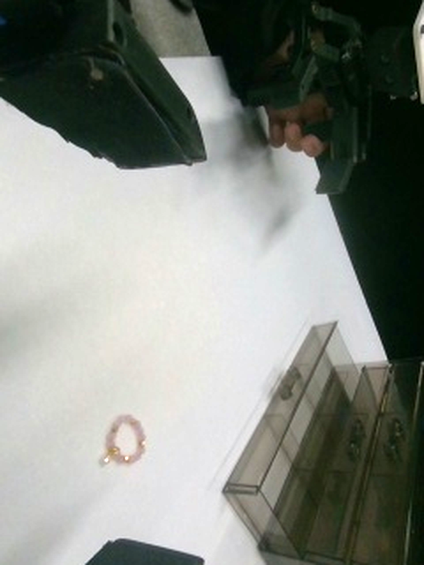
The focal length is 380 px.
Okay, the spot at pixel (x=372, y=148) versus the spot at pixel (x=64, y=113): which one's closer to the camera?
spot at pixel (x=64, y=113)
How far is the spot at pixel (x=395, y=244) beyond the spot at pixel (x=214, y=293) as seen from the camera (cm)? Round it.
27
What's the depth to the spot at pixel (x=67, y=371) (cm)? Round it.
20
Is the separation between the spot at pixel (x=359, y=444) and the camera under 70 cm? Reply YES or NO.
YES
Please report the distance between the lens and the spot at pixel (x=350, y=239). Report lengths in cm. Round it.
60
